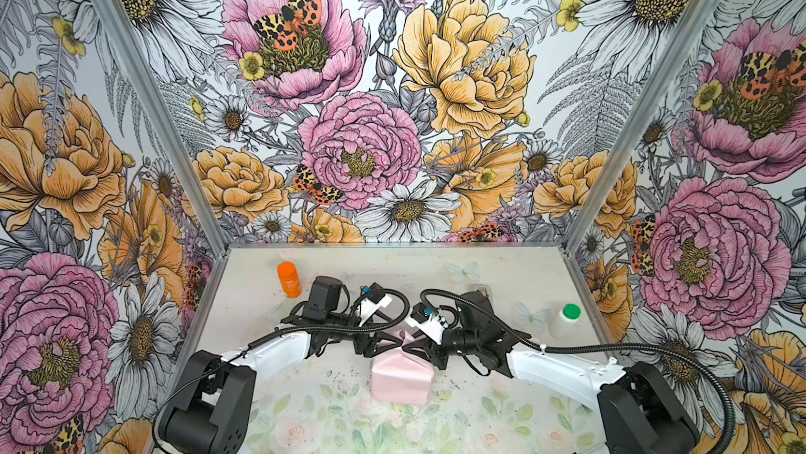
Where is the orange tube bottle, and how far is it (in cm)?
(289, 277), 105.1 cm
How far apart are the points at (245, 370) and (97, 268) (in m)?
0.491
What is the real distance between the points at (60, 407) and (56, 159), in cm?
43.4
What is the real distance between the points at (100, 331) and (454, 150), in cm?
94.9
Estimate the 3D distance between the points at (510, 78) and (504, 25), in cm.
11.6
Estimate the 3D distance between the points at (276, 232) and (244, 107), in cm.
42.6
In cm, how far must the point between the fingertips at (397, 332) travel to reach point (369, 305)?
12.3
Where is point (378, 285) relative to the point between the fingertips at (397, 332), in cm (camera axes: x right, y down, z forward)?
-4.2, -10.8, -7.3
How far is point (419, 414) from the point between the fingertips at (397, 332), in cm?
21.3
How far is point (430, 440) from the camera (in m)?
0.842
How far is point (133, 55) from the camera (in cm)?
81.0
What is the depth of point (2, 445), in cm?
54.6
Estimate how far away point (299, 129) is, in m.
0.981
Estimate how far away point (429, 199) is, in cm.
114.8
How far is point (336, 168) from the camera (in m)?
1.068
